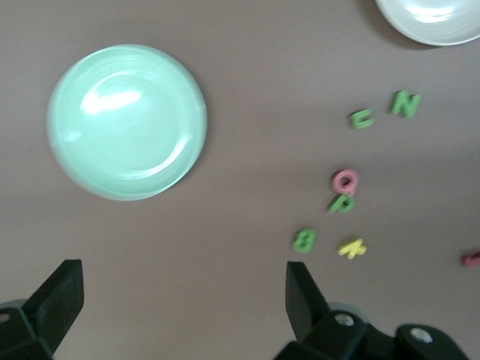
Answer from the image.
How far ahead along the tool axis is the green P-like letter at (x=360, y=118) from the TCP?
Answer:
12.5 inches
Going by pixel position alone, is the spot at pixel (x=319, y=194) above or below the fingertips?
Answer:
above
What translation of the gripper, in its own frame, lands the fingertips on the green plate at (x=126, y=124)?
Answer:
left: 3.8 inches / up: 2.8 inches / forward: 12.3 inches
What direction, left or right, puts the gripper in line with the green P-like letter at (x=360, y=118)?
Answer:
right
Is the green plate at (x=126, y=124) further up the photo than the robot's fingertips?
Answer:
yes
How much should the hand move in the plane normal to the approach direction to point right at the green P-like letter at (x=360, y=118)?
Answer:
right: 8.8 inches / up: 3.0 inches
